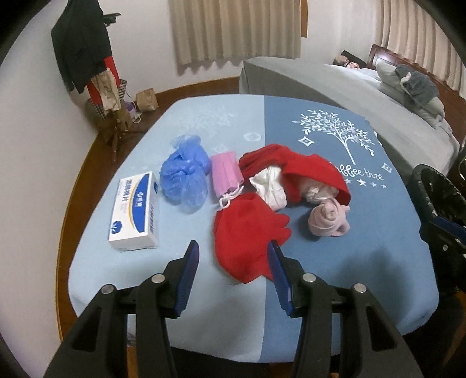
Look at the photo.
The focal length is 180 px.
The span of the crumpled blue plastic bag from edge to edge is 6.4 centimetres.
The straight-line distance between the white box located at (135,212) and the red garment located at (247,233) is 13.0 centimetres.
For the crumpled blue plastic bag versus the table cloth, closer to the camera is the table cloth.
The depth of the white box is 18.7 centimetres.
